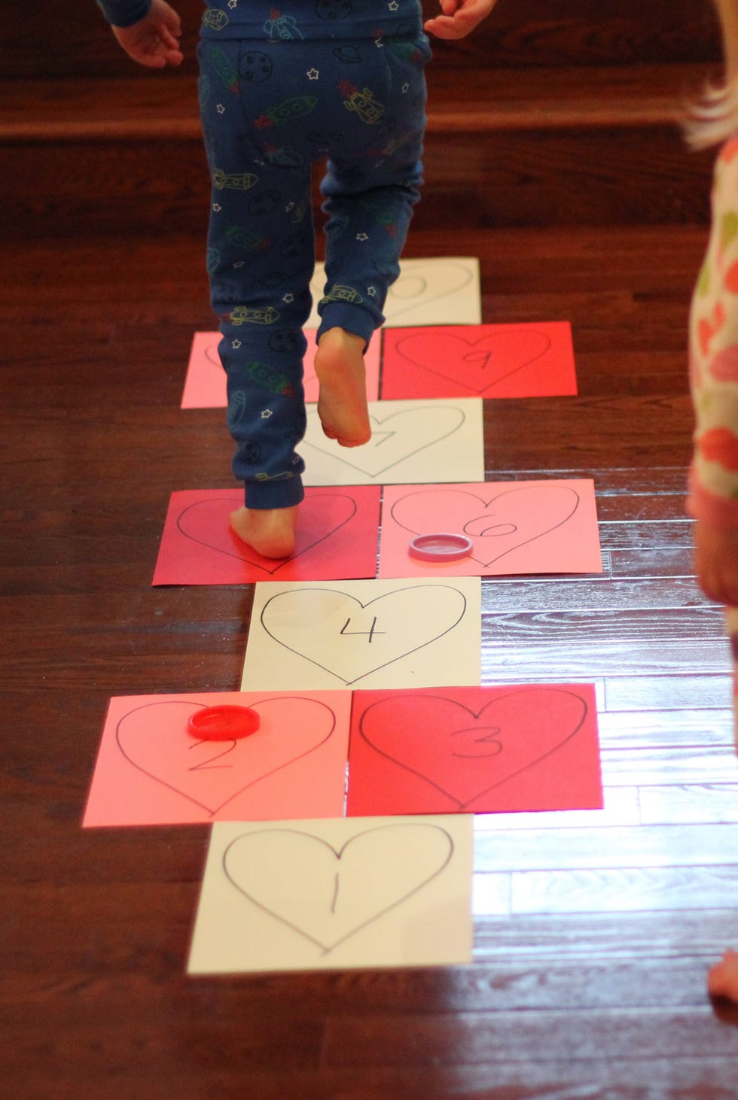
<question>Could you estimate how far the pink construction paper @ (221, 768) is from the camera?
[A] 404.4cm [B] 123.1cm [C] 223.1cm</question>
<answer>[C]</answer>
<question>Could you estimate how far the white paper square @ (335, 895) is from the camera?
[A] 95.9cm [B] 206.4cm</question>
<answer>[B]</answer>
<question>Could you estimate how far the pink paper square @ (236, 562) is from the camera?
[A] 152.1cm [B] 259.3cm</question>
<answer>[B]</answer>
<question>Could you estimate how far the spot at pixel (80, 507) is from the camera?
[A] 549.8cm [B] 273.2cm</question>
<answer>[B]</answer>
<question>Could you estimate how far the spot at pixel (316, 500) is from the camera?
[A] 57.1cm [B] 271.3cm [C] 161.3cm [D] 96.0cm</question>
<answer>[B]</answer>
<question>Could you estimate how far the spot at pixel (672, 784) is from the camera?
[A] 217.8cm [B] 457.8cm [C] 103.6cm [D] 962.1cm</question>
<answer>[A]</answer>
